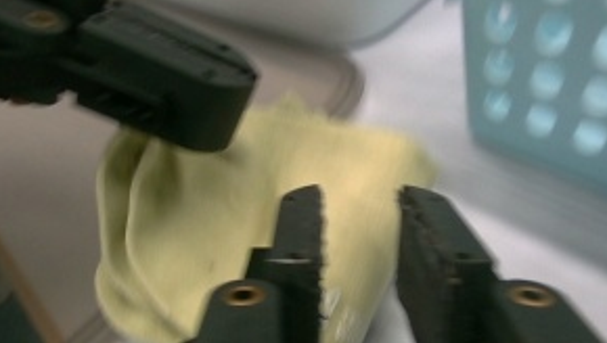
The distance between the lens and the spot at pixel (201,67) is 4.4 in.
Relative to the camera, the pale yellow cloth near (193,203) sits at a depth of 4.6 in.
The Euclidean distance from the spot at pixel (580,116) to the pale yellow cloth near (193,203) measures 4.3 in.
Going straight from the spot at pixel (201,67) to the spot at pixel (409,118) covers 4.0 in.
